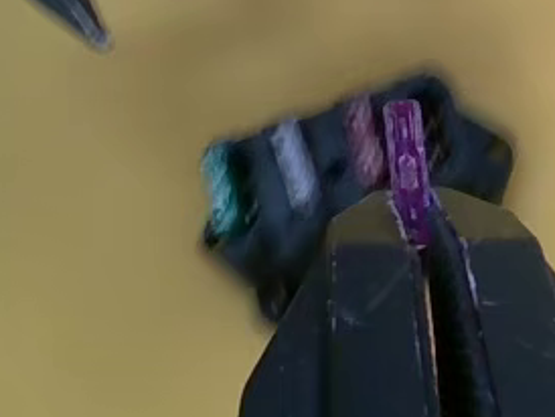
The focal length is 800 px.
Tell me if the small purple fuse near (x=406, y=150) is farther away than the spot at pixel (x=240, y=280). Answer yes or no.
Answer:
no
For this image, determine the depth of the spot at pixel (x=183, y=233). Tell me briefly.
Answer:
About 20.5 centimetres.
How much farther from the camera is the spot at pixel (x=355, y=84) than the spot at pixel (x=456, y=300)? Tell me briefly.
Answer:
The gap is 13.4 centimetres.
